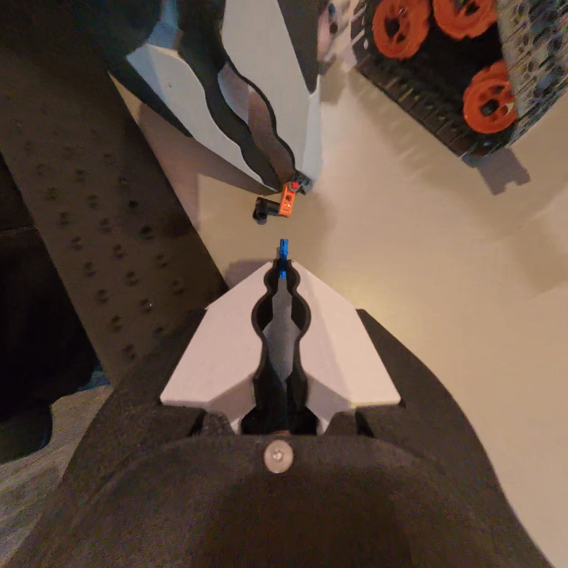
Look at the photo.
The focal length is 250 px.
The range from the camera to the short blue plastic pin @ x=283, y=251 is 6 in.
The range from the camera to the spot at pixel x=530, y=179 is 7 in.
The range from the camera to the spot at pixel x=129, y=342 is 6 in.
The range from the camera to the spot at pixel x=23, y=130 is 7 in.
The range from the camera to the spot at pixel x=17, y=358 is 9 in.
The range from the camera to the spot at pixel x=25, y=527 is 37 in.
